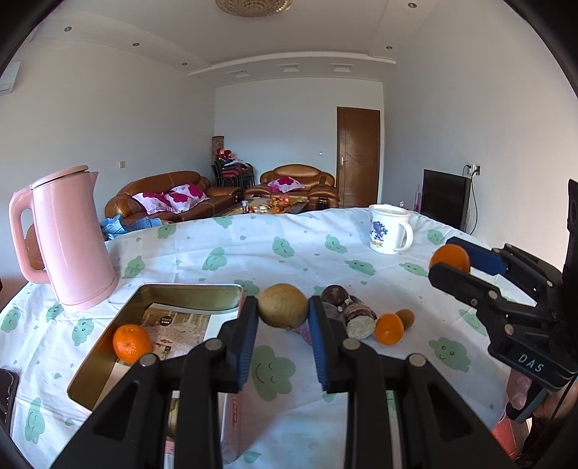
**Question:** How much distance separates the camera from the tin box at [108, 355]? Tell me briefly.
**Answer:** Depth: 6.3 inches.

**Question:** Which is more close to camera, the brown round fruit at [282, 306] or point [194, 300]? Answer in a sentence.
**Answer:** The brown round fruit at [282, 306] is closer to the camera.

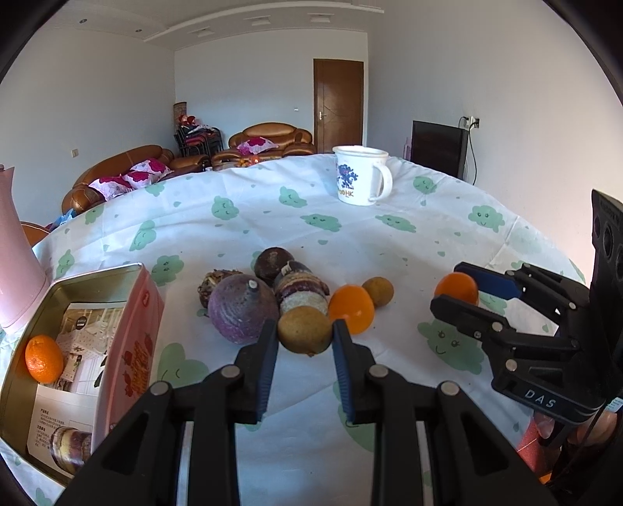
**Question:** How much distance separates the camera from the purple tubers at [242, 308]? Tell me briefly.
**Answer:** Depth: 5.8 inches.

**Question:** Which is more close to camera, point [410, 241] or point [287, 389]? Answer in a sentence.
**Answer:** Point [287, 389] is closer to the camera.

